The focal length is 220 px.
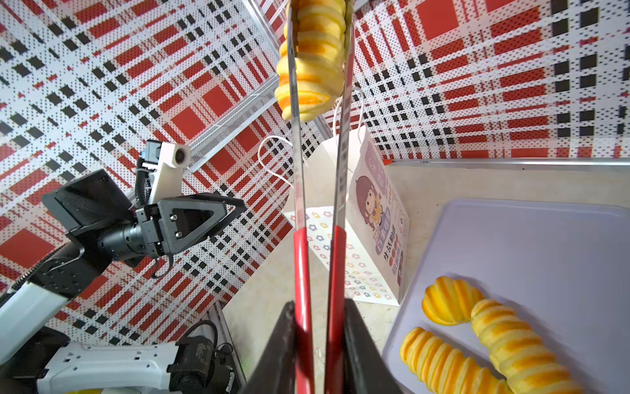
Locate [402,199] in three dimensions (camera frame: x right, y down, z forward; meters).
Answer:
(0.236, 0.020, 0.630)

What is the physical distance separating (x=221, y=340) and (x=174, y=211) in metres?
0.54

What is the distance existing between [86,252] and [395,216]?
49.6cm

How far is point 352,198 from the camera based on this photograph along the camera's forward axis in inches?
12.49

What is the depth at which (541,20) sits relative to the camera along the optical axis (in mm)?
367

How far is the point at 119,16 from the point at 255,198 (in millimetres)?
594

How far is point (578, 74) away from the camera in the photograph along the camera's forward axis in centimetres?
38.6

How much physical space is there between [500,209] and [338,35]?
1.600ft

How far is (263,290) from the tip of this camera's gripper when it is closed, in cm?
67.0

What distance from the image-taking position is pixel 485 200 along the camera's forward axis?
477mm

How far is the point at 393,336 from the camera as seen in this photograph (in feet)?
1.30

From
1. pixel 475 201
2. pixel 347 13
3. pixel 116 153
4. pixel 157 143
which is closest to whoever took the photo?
pixel 347 13

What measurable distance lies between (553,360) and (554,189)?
307 millimetres

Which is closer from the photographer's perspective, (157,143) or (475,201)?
(157,143)

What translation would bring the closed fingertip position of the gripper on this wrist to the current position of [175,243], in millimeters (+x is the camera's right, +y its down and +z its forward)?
(-179, 9, 182)

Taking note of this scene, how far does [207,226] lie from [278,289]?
44.4cm

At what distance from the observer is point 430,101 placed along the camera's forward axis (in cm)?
59.8

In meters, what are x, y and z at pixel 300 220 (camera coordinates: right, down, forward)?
(-0.007, 0.011, 0.090)

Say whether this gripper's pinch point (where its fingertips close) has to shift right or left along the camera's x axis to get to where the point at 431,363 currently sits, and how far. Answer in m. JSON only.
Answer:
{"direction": "right", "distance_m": 0.158}

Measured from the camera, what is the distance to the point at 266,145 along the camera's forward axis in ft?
2.77

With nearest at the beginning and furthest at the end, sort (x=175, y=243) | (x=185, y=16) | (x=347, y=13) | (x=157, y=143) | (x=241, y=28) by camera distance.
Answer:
(x=347, y=13)
(x=175, y=243)
(x=157, y=143)
(x=185, y=16)
(x=241, y=28)

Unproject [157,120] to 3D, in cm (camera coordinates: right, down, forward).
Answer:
(-47.6, -19.8, 64.6)

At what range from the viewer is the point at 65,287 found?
0.996 ft

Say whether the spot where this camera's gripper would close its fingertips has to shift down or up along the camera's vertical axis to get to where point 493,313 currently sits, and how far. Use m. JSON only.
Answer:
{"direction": "down", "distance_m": 0.106}

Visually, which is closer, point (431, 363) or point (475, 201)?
point (431, 363)

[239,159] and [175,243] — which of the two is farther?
[239,159]

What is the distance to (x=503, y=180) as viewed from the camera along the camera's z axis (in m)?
0.50
